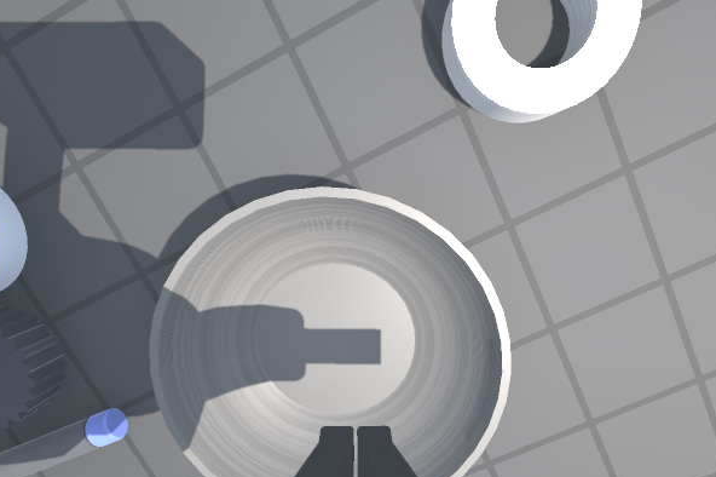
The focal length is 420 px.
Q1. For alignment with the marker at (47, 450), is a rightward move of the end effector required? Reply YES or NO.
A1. NO

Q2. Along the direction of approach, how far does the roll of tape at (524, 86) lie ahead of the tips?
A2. 4.4 cm

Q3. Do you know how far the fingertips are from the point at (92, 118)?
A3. 15.5 cm

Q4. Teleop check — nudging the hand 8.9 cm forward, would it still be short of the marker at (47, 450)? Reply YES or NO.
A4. NO

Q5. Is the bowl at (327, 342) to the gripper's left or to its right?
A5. left

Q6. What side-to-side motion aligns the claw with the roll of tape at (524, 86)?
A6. right by 5.6 cm

